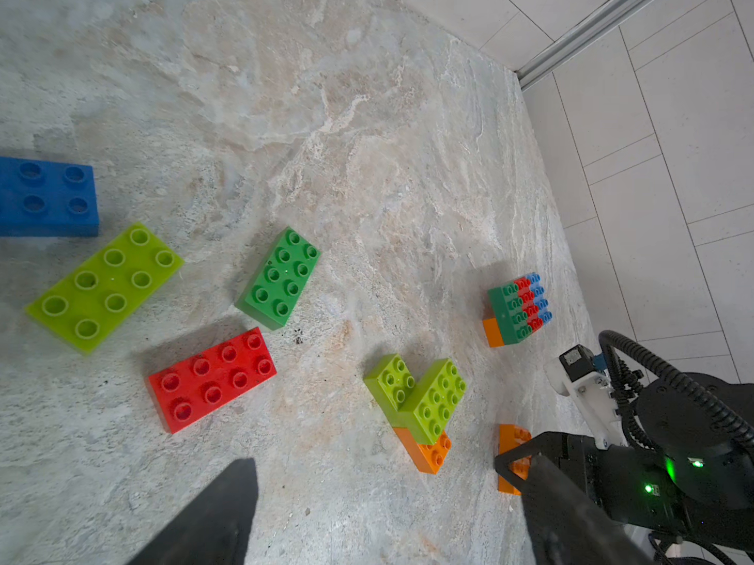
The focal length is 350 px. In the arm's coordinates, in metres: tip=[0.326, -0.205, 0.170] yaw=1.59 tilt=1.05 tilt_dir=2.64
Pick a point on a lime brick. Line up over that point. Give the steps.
Lime brick: at (105, 285)
Spot straight below the gripper: (217, 445)
Error right in the image ≈ -0.072 m
Error up in the image ≈ 0.072 m
Image right, in the arm's axes = (cos(yaw), sin(yaw)) = (cos(1.59), sin(1.59)) = (-0.019, 1.000)
Image up, in the arm's axes = (-sin(yaw), cos(yaw)) = (-1.000, -0.019)
Move = error right × image right + error up × image up = -0.072 × (-0.019, 1.000) + 0.072 × (-1.000, -0.019) = (-0.071, -0.073) m
Goal = tip + move = (0.326, -0.205) + (-0.071, -0.073) = (0.255, -0.278) m
Length of the move = √((-0.071)² + (-0.073)²) = 0.102 m
Lined up before the move (within 0.02 m)? 0.102 ≥ 0.02, so no
